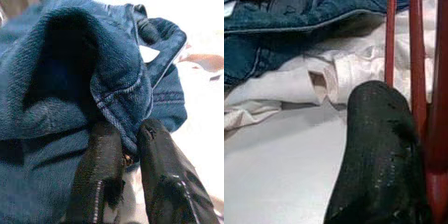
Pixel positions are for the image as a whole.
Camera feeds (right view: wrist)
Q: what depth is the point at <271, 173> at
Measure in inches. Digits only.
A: 10.6
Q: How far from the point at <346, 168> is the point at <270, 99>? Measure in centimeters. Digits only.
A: 25.1
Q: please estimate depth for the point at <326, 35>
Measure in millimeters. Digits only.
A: 357
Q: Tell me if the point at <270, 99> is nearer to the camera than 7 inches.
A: no
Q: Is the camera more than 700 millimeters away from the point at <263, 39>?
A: no
